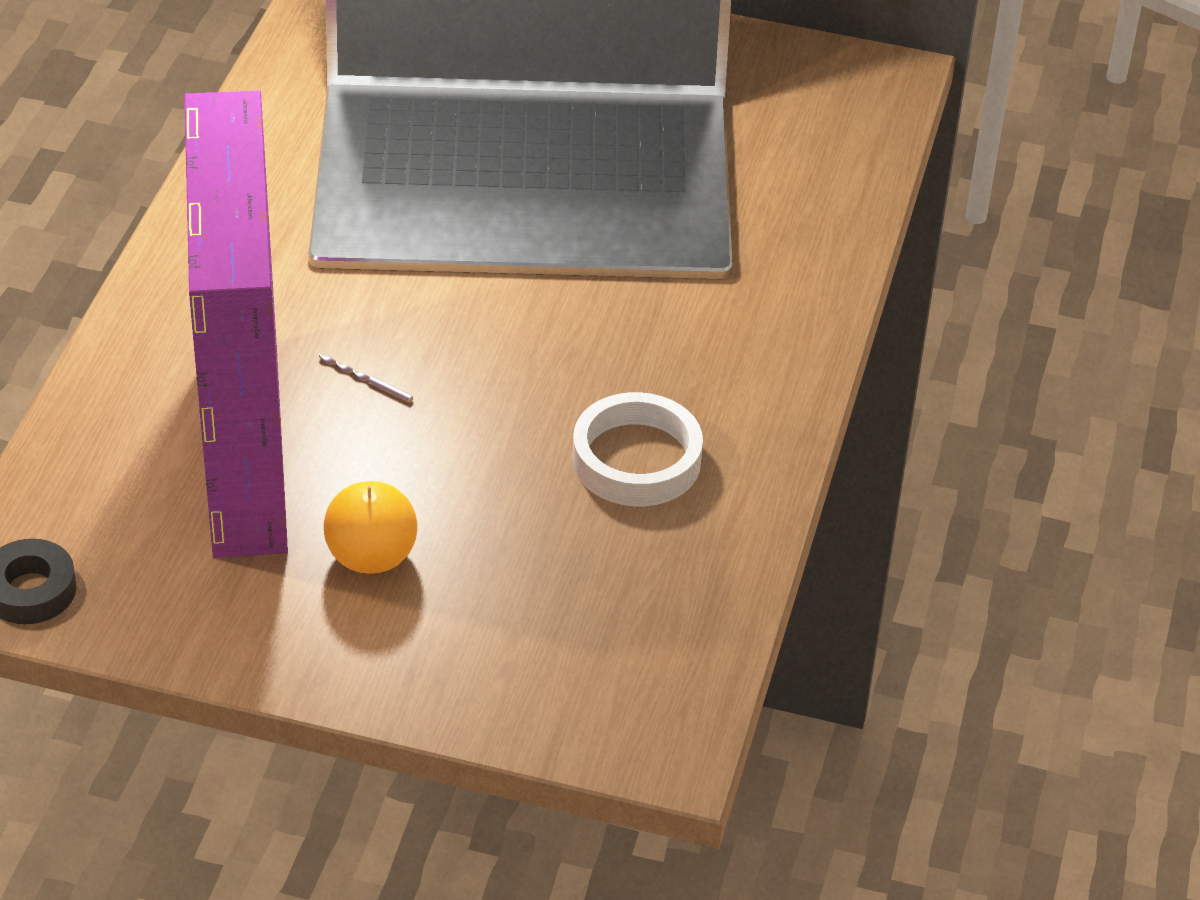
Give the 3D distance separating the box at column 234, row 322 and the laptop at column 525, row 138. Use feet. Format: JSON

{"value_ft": 1.8}

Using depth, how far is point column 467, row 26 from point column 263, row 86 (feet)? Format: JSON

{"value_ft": 0.6}

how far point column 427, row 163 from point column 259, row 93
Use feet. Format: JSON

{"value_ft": 1.1}

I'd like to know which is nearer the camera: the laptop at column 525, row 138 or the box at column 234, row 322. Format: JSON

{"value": "box"}

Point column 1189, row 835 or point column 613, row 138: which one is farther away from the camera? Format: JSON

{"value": "point column 1189, row 835"}

